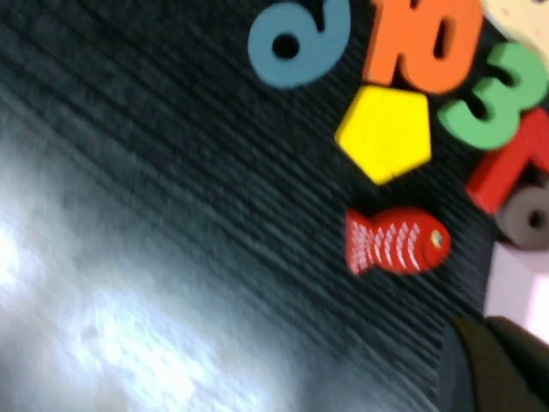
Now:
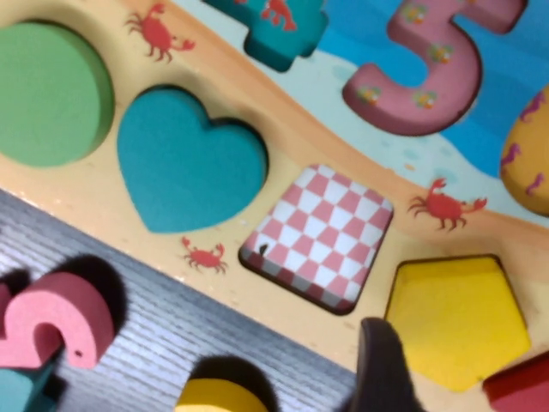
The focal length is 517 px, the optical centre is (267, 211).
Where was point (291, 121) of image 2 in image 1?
out of view
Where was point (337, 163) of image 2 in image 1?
out of view
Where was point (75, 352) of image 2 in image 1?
out of view
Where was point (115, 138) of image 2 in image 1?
out of view
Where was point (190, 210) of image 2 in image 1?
out of view
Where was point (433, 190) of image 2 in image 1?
out of view
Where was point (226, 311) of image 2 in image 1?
out of view
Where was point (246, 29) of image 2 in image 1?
out of view
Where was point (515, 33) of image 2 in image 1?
out of view
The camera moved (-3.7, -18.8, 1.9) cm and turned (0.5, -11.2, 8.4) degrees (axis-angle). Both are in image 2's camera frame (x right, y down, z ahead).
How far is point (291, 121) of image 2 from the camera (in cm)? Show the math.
In image 1: out of view, so can't triangulate
Depth by eye ≈ 12.8 cm
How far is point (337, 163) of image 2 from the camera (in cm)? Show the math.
In image 1: out of view, so can't triangulate
Depth by eye ≈ 13.0 cm
